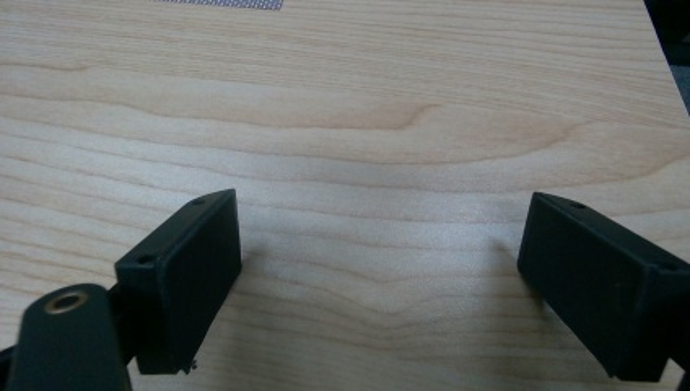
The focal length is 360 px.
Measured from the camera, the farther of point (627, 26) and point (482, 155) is point (627, 26).
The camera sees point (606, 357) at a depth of seven centimetres.
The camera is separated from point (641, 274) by six centimetres.
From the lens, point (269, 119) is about fifteen centimetres away.
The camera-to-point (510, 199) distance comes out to thirteen centimetres.
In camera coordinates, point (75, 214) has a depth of thirteen centimetres.
